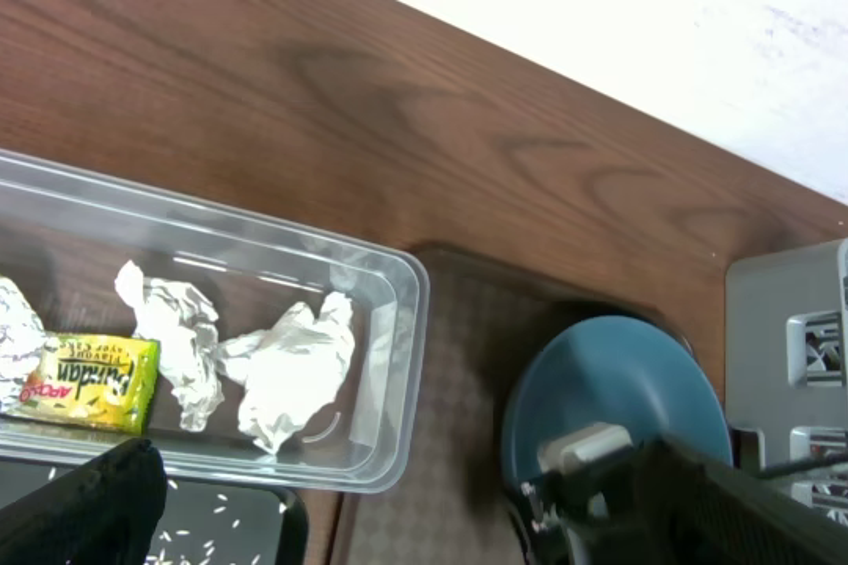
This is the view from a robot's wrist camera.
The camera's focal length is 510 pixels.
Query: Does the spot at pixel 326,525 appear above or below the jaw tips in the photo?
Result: below
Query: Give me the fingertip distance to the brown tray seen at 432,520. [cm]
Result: around 30.3 centimetres
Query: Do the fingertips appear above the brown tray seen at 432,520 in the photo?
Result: yes
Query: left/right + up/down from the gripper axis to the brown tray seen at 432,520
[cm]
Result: right 2.6 centimetres, down 24.1 centimetres
